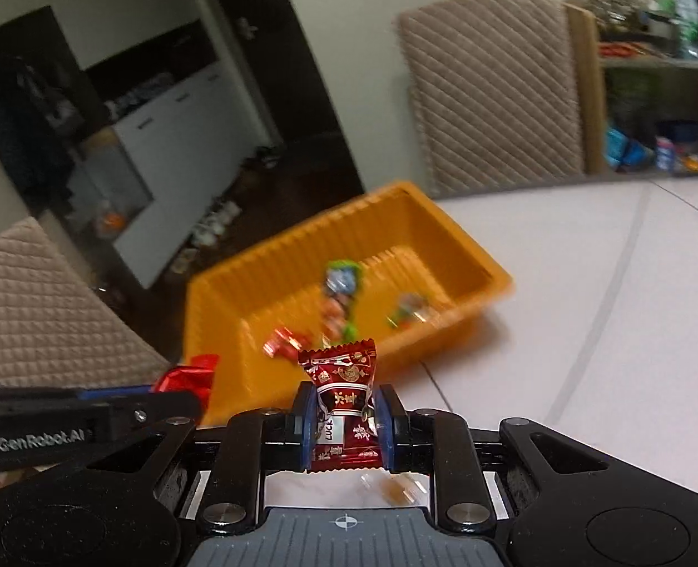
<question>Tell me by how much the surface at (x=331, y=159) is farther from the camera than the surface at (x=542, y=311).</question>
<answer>approximately 92.2 inches</answer>
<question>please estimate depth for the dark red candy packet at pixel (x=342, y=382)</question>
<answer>approximately 5.4 inches</answer>
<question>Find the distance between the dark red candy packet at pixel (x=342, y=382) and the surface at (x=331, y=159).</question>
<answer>approximately 106.2 inches</answer>
